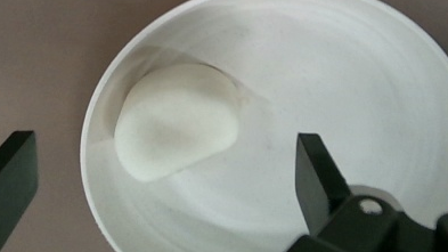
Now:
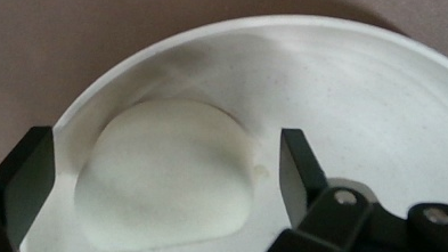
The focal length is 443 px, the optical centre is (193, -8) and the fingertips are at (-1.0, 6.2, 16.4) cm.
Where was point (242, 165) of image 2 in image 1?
[227, 98]
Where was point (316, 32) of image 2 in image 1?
out of view
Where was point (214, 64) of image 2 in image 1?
[193, 33]
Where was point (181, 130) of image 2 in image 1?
[178, 83]
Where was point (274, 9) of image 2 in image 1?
out of view
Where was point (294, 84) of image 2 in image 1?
[256, 34]
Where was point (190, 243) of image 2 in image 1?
[203, 160]
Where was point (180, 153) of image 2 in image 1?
[179, 98]
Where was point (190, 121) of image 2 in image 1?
[185, 78]
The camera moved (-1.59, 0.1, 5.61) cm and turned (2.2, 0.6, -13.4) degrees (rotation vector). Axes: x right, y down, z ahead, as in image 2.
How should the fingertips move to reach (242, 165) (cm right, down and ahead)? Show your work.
Same point in image 1: (227, 98)
Lens distortion: small
Corrected for the turn = (227, 98) rotated by (-2.2, -0.6, 13.4) degrees = (195, 120)
Disparity in x = 195 - 242 = -47 px
Pixels from centre = 195 - 193 = 2 px
Depth = (focal length · move right - pixels from centre · move ahead) / disparity = (443 · (-1.59) - 2 · 5.61) / (-47) = (-704.37 - 11.22) / (-47) = -715.59 / (-47) = 15.2 cm
Right of the camera = (x - centre x) · depth / focal length = (242 - 193) · 15.2 / 443 = 1.7 cm
Down from the camera = (y - centre y) · depth / focal length = (165 - (-8)) · 15.2 / 443 = 5.9 cm
Offset = (right, down, depth) - fingertips = (1.7, 5.9, 15.2) - (-1.0, 6.2, 16.4) = (2.7, -0.3, -1.2) cm
Is that point where the fingertips would close? maybe
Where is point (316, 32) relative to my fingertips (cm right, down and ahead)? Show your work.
Same point in image 1: out of view, so can't triangulate
Depth ≈ 15.5 cm
Right of the camera = (x - centre x) · depth / focal length = (316 - 193) · 15.5 / 443 = 4.3 cm
Down from the camera = (y - centre y) · depth / focal length = (32 - (-8)) · 15.5 / 443 = 1.4 cm
Offset = (right, down, depth) - fingertips = (4.3, 1.4, 15.5) - (-1.0, 6.2, 16.4) = (5.3, -4.8, -0.9) cm
Is that point where the fingertips would close? no
